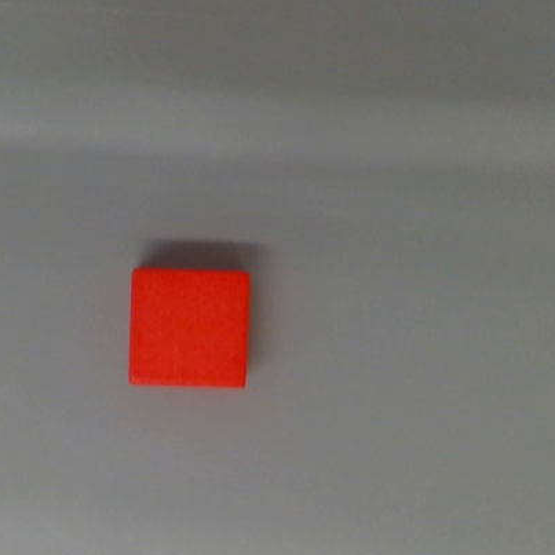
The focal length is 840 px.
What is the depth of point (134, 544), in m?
0.341
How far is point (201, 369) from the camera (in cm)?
31.7
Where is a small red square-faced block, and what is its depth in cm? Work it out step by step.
Position in the image: (189, 314)
Opposite edges: (131, 326), (247, 329)
Span in the image = sqrt((247 - 131)^2 + (329 - 326)^2) = 116 px
Real span: about 4.4 cm
Depth = focal length * real span / span in the image = 840 * 4.4 / 116 = 31.9 cm
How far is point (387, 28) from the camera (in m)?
0.328
